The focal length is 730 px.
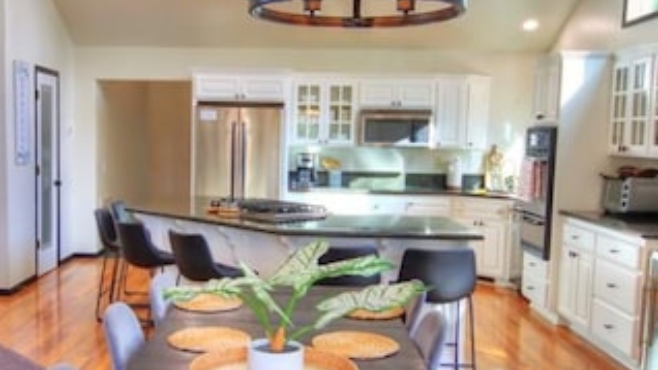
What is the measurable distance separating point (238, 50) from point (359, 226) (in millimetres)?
3981

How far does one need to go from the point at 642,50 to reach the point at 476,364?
2627 mm

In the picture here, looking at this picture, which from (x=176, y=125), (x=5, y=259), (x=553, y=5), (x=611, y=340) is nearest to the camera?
(x=611, y=340)

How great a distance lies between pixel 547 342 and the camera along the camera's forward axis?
562 centimetres

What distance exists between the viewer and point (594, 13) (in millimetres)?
7127

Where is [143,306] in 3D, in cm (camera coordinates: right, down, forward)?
(-159, 105, 612)

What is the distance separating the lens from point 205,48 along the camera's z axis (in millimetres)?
8090

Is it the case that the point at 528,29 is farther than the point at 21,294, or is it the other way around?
the point at 528,29

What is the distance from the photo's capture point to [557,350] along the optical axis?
17.8ft

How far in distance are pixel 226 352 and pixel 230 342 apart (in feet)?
0.72

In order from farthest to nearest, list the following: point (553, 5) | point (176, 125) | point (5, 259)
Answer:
point (176, 125)
point (553, 5)
point (5, 259)

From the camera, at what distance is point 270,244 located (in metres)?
4.78

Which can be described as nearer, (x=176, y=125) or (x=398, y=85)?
(x=398, y=85)

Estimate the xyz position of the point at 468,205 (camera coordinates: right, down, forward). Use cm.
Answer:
(142, 22, 780)

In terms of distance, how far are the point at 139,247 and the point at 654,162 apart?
4.07 meters

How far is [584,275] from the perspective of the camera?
561cm

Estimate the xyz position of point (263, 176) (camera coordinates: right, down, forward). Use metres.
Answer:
(-0.70, -0.08, 7.74)

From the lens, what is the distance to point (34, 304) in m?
5.95

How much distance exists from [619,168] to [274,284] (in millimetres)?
5000

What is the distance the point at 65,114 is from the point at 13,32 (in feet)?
5.41

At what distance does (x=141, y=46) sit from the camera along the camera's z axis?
808 cm

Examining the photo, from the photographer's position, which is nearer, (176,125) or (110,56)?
(110,56)

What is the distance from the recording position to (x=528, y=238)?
22.4 feet
